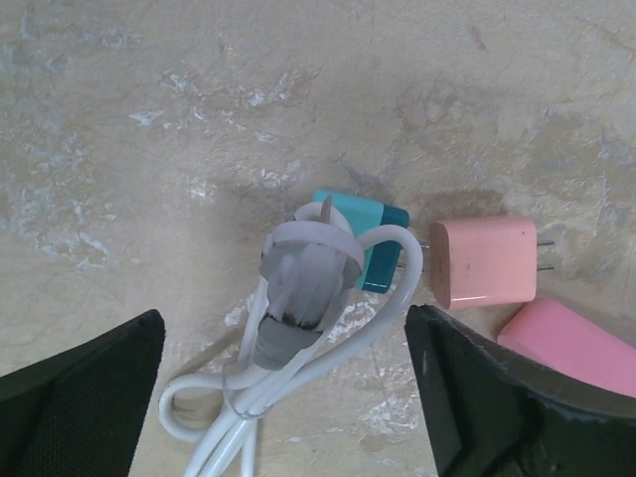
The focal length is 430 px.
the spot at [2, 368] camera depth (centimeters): 22
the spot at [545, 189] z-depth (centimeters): 22
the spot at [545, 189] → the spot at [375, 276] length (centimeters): 10
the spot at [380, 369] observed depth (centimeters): 23
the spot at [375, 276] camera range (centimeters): 20
